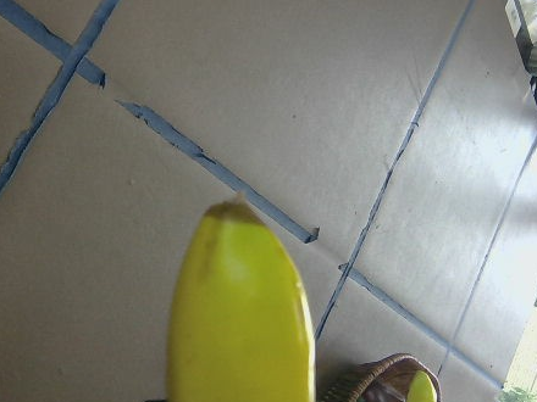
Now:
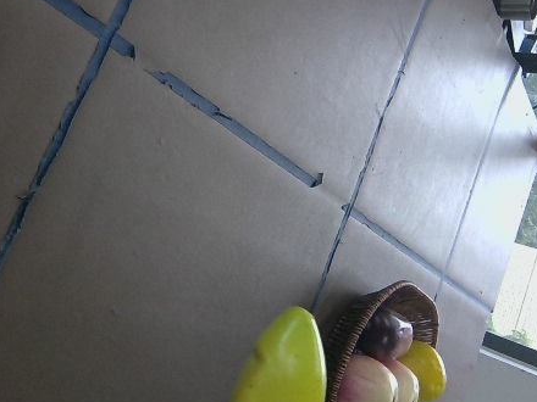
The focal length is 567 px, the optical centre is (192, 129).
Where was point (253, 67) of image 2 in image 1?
[245, 107]
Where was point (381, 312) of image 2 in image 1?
[375, 387]
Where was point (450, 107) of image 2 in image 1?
[468, 165]
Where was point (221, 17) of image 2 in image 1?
[211, 50]
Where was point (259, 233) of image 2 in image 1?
hidden
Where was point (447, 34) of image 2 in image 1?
[468, 87]
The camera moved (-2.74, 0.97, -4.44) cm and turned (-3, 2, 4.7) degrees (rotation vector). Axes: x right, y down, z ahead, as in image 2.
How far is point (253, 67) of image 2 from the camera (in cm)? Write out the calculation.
In image 1: (245, 107)
Lens distortion: small
Without the rotation = (245, 107) rotated by (3, -2, -4.7) degrees = (222, 74)
Disparity in x = 222 − 253 = -31 px
Pixels from centre = 222 − 192 = 30 px
Depth = (focal length × move right − pixels from centre × move ahead) ÷ disparity = (567 × (-2.74) − 30 × (-4.44)) ÷ (-31) = (-1553.58 − (-133.2)) ÷ (-31) = -1420.38 ÷ (-31) = 45.8 cm
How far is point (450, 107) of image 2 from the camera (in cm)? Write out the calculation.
In image 1: (468, 165)
Lens distortion: small
Without the rotation = (468, 165) rotated by (3, -2, -4.7) degrees = (444, 113)
Disparity in x = 444 − 450 = -6 px, too small to triangulate
Depth ≈ 80.7 cm
